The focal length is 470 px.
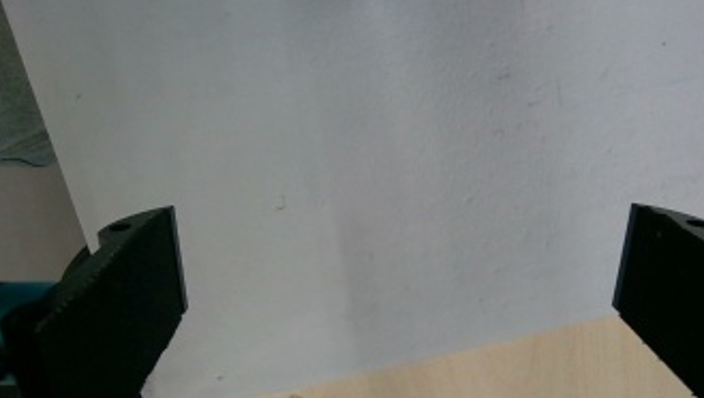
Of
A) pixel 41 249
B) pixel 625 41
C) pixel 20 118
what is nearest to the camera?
pixel 625 41

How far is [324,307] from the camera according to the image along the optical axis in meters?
0.25

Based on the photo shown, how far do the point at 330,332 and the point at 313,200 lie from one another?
74 mm

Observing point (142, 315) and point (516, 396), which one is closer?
point (142, 315)

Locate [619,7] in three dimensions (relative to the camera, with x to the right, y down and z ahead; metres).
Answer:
(0.133, -0.095, 0.229)

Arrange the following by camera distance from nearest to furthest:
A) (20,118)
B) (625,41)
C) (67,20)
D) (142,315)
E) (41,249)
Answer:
(142,315) < (67,20) < (625,41) < (20,118) < (41,249)

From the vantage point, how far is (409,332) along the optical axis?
25.6 cm

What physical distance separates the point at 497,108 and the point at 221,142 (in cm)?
13.9

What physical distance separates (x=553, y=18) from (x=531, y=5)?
0.50 inches

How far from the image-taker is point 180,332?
246 millimetres

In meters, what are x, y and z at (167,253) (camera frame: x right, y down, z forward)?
(-0.038, 0.011, 0.096)

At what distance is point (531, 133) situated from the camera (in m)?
0.24

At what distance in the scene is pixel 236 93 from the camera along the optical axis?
0.732ft

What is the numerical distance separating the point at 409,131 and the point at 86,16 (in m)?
0.16

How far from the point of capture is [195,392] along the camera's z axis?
0.26 meters

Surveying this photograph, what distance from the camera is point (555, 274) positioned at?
256 mm

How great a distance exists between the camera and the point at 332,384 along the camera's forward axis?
0.28 meters

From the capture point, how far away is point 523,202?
0.806 feet

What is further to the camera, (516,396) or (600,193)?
(516,396)

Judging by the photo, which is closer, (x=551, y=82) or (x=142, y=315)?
(x=142, y=315)

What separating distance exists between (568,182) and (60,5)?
0.862 feet

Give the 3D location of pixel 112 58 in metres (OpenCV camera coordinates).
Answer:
(-0.113, -0.066, 0.216)

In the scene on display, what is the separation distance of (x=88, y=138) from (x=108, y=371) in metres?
0.18
